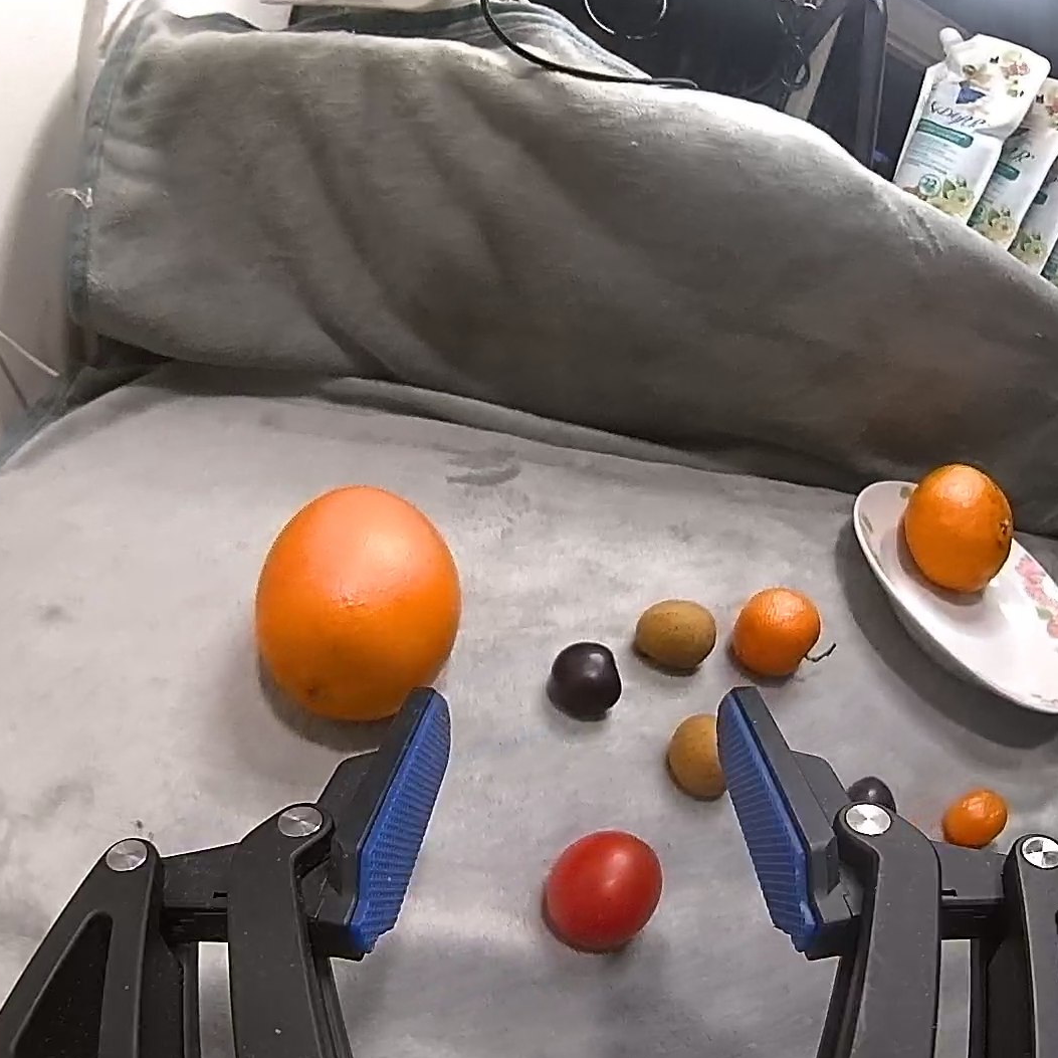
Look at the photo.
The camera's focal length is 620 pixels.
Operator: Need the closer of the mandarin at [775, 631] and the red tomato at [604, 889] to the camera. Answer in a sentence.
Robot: Out of the mandarin at [775, 631] and the red tomato at [604, 889], closest to the camera is the red tomato.
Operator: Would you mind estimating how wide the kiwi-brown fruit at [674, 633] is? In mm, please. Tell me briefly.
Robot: In reality, the kiwi-brown fruit at [674, 633] is 31 mm wide.
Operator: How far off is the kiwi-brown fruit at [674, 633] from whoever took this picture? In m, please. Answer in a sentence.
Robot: The distance between the lens and the kiwi-brown fruit at [674, 633] is 0.224 m.
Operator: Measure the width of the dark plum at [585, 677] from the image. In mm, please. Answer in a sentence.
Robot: The breadth of the dark plum at [585, 677] is about 25 mm.
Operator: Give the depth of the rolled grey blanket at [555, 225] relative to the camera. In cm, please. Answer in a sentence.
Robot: The rolled grey blanket at [555, 225] sits 25.8 cm from the camera.
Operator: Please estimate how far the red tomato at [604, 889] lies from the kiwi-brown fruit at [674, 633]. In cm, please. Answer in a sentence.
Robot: Taking depth into account, the red tomato at [604, 889] and the kiwi-brown fruit at [674, 633] are 10.5 cm apart.
